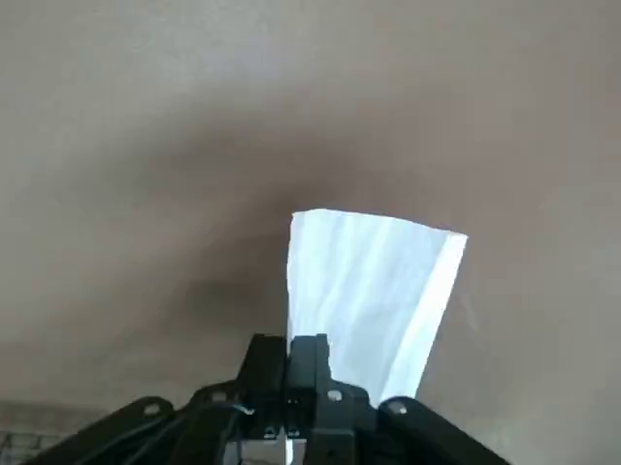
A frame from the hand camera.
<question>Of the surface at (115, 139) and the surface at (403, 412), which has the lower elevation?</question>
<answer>The surface at (115, 139)</answer>
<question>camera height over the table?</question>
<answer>18.1 cm</answer>
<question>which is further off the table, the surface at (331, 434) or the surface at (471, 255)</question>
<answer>The surface at (331, 434)</answer>
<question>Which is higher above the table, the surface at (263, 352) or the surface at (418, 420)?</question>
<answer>The surface at (418, 420)</answer>
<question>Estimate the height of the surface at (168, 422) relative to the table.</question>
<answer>10.6 cm</answer>
